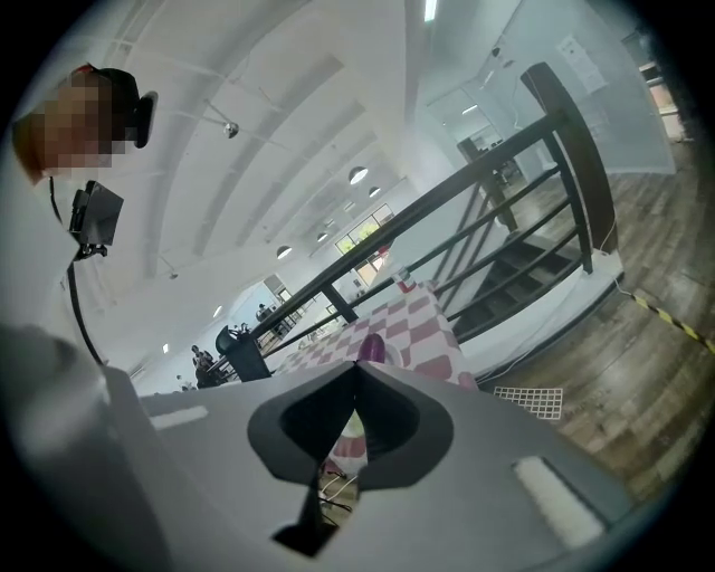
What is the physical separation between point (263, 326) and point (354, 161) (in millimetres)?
5049

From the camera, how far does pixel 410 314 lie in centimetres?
56.0

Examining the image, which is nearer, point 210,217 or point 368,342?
point 368,342

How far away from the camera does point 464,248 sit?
2.140 m

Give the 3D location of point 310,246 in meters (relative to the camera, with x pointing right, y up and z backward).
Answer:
(-1.662, 1.166, -5.678)

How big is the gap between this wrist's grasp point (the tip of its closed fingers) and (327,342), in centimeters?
80.7

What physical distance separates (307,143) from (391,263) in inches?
164.68

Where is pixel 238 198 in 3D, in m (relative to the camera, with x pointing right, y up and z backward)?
(-2.783, 1.905, -3.241)

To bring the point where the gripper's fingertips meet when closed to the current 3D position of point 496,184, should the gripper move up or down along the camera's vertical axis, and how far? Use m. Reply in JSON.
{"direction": "up", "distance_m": 1.236}

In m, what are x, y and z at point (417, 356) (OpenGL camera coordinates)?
(0.147, -0.192, -0.387)

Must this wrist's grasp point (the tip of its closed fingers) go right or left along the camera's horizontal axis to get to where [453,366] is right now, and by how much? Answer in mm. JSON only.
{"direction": "right", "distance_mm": 204}

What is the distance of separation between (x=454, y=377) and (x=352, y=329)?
21.48 inches

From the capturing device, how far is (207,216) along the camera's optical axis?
2940mm

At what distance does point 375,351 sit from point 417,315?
0.283 metres

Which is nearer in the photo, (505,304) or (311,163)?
(505,304)

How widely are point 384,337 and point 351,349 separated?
15.8cm

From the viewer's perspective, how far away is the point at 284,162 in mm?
3277

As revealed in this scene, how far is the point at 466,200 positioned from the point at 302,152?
3.651 m

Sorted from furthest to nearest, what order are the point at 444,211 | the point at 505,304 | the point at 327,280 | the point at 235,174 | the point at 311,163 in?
1. the point at 311,163
2. the point at 235,174
3. the point at 444,211
4. the point at 505,304
5. the point at 327,280

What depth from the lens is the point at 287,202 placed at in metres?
4.460

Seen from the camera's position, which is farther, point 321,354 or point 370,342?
point 321,354

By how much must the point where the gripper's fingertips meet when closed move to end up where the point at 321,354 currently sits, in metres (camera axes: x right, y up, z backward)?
(-0.172, -0.311, -0.668)

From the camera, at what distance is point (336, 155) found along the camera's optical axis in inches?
155.88

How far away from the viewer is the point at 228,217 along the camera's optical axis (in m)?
3.460

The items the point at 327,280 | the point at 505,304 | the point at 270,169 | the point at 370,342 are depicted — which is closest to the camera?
the point at 370,342

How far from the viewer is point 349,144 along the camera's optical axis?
149.36 inches

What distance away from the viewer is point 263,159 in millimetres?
2837
